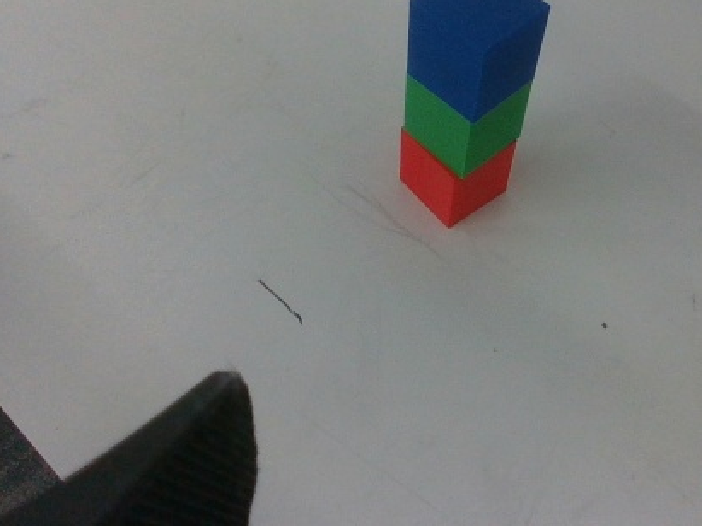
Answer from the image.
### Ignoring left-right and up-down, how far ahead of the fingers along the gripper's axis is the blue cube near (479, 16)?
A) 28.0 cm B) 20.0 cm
A

